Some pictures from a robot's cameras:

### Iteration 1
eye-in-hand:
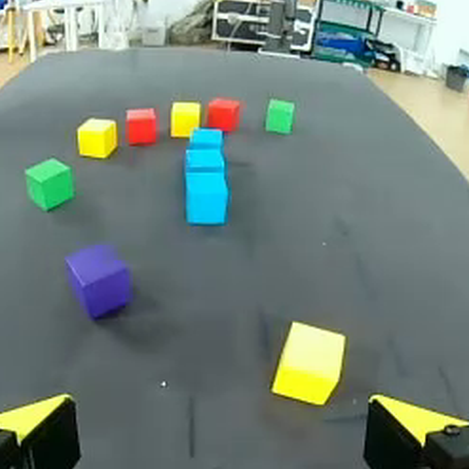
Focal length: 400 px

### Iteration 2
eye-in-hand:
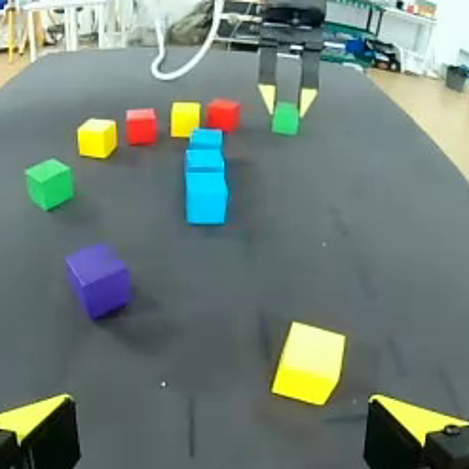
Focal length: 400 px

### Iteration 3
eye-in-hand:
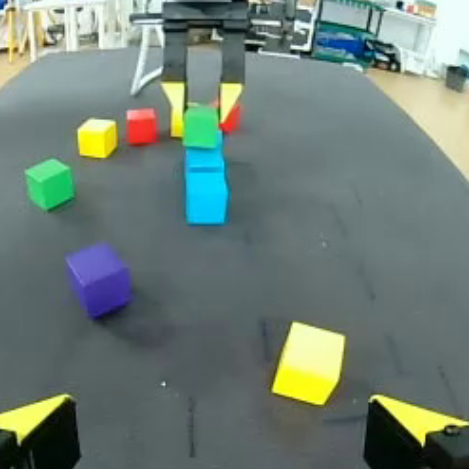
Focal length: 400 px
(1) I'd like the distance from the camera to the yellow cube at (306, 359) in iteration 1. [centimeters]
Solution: 19.5 cm
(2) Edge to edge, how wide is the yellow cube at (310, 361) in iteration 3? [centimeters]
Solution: 3.3 cm
